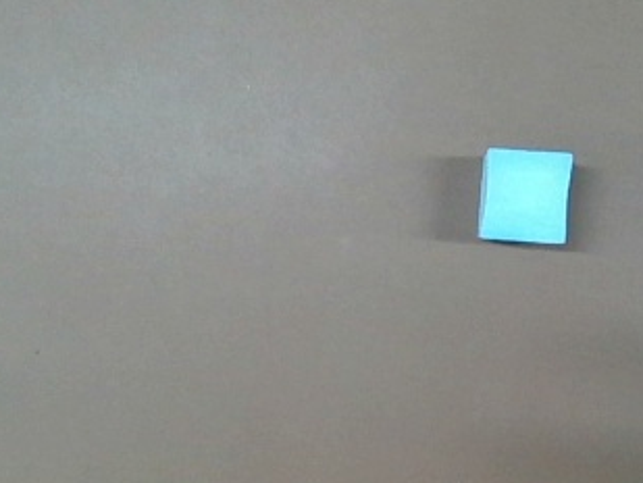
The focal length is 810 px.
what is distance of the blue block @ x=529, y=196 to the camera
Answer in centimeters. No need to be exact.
about 55 centimeters

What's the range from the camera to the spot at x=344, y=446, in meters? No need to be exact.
about 0.63 meters

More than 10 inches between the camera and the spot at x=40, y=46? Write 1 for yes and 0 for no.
1

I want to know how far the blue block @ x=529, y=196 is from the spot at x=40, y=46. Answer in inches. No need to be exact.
about 15 inches

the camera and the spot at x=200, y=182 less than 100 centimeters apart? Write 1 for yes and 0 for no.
1

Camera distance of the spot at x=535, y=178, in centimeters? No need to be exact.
about 54 centimeters

